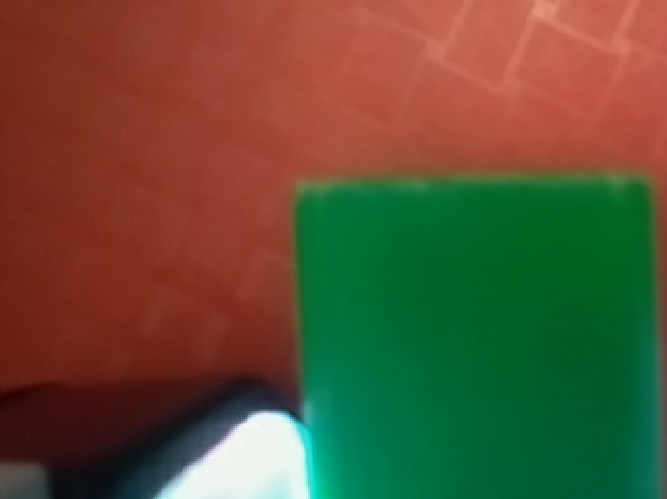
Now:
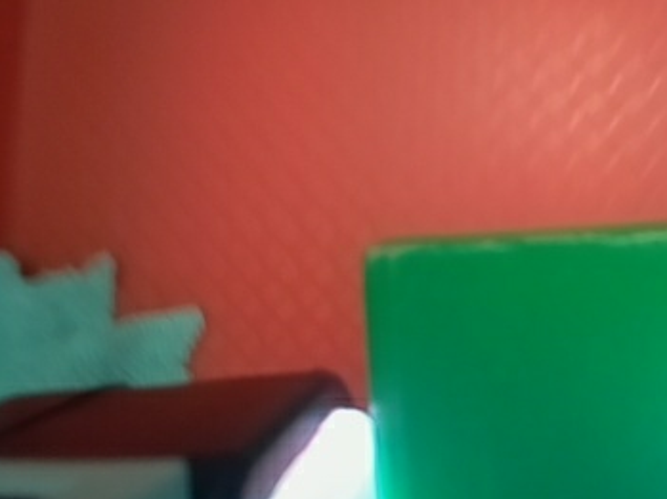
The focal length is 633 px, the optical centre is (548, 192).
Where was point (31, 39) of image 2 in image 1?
out of view
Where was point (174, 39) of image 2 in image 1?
out of view
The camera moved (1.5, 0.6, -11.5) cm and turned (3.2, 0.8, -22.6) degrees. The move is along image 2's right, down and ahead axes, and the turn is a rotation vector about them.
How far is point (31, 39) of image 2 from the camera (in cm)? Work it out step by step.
Same point in image 1: out of view, so can't triangulate
Depth by eye ≈ 17.7 cm
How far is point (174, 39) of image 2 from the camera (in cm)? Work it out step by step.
Same point in image 1: out of view, so can't triangulate
Depth by eye ≈ 17.5 cm
